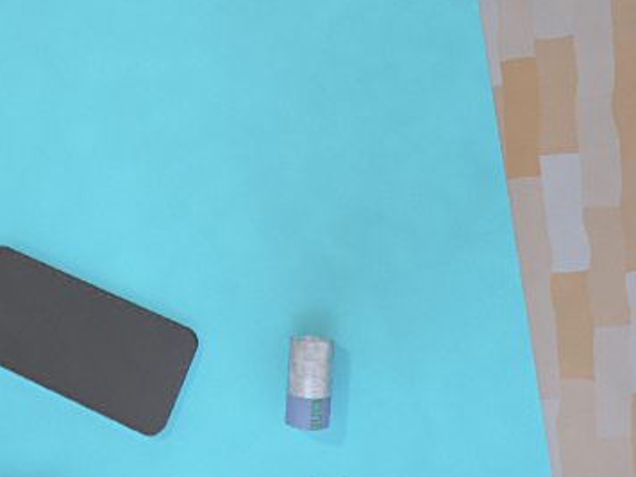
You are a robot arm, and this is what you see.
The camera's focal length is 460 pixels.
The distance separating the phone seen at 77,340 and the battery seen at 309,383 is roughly 149 mm.
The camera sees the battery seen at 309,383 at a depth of 242 mm.
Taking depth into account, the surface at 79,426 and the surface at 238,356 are 117 mm apart.
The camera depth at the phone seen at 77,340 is 267 mm.
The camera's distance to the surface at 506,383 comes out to 264 mm.
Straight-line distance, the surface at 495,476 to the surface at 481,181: 171 mm.
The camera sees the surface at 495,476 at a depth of 258 mm.
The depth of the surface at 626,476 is 259 mm.
